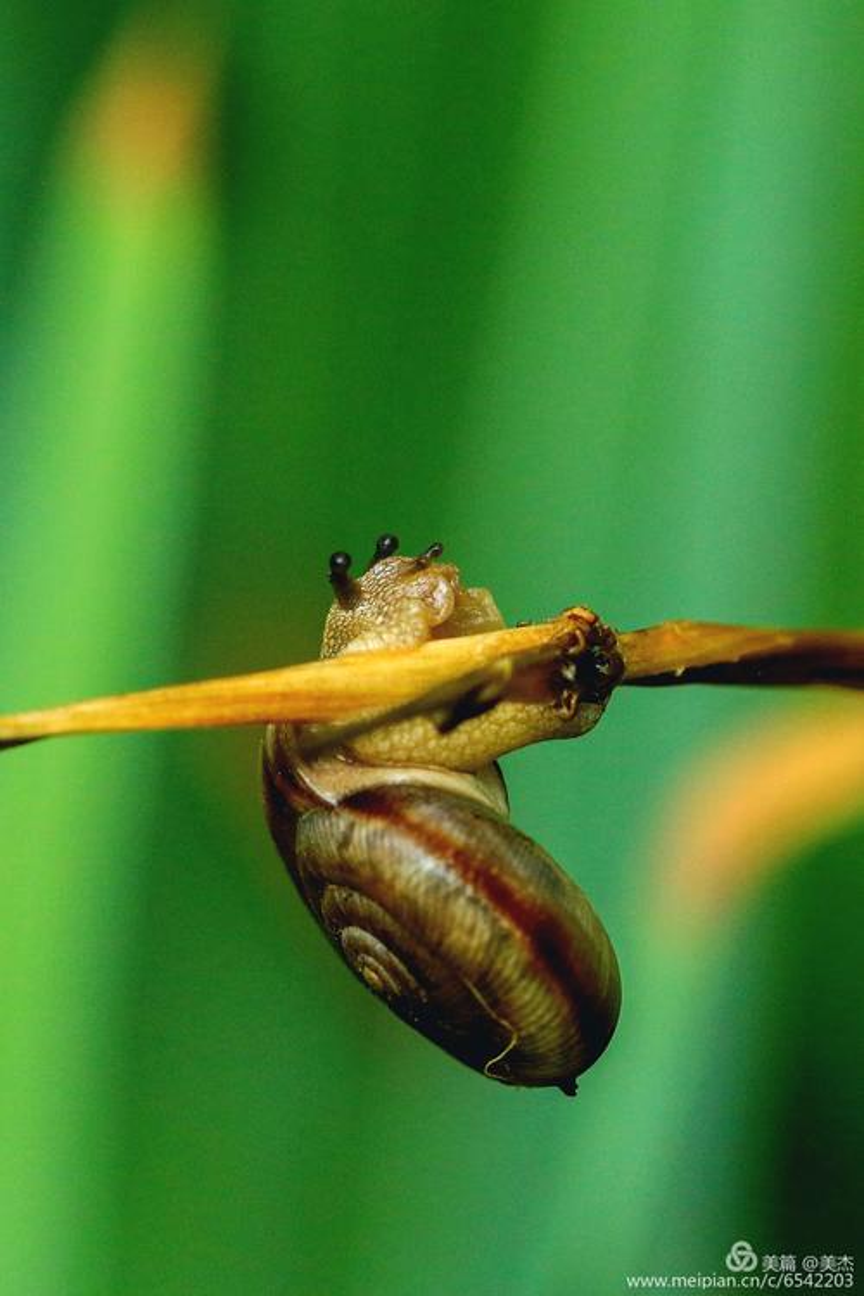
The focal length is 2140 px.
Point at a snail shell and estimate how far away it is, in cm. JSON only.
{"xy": [444, 908], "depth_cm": 7.8}
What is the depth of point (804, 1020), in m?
0.10
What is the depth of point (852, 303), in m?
0.10
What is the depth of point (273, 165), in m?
0.10
